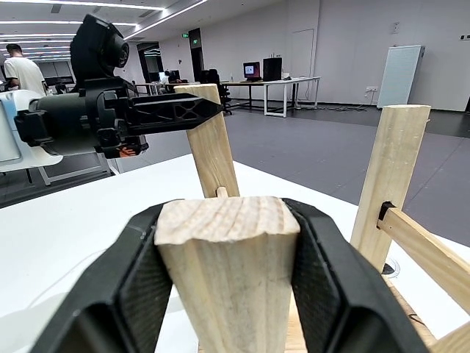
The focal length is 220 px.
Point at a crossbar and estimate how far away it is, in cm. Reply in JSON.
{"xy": [422, 238], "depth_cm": 16.2}
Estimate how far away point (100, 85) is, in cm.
17.5
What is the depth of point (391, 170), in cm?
18.3
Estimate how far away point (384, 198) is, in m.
0.194
